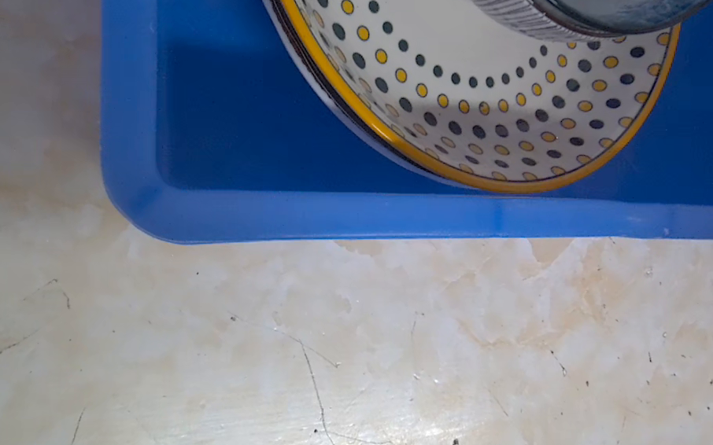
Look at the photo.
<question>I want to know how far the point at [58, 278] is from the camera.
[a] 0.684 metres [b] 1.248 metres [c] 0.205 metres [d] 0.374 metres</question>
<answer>[c]</answer>
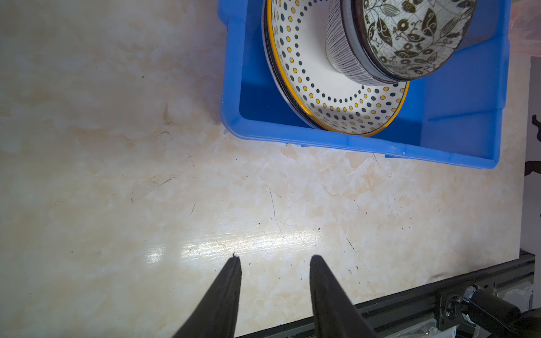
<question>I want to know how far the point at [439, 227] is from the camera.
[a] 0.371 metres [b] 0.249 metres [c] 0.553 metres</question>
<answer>[a]</answer>
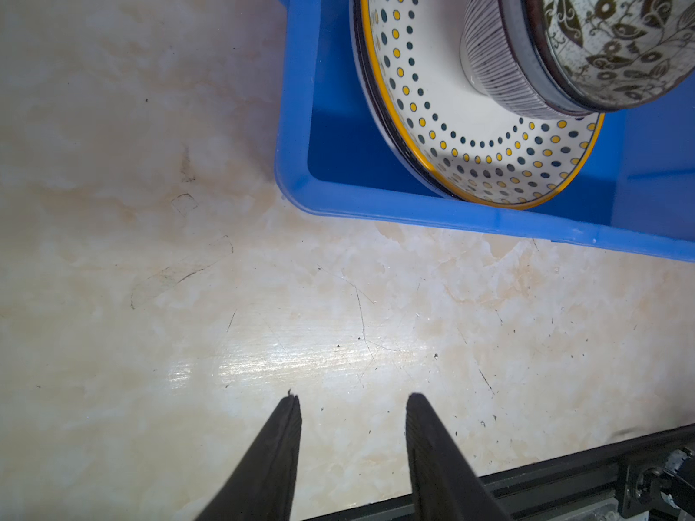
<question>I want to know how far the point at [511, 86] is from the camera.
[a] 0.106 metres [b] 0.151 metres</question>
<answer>[b]</answer>
